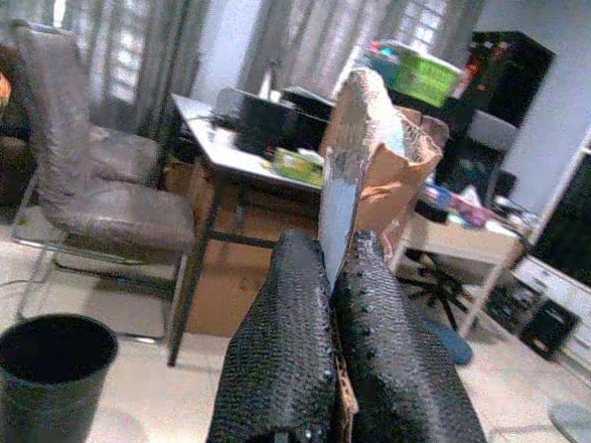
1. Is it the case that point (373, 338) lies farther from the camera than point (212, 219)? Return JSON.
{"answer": false}
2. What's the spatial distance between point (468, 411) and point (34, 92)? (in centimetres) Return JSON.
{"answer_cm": 137.1}
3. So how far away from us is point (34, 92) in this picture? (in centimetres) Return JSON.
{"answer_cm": 112.9}
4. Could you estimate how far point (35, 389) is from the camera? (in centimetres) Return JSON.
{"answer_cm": 90.2}
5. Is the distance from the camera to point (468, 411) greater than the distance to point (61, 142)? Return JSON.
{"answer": false}
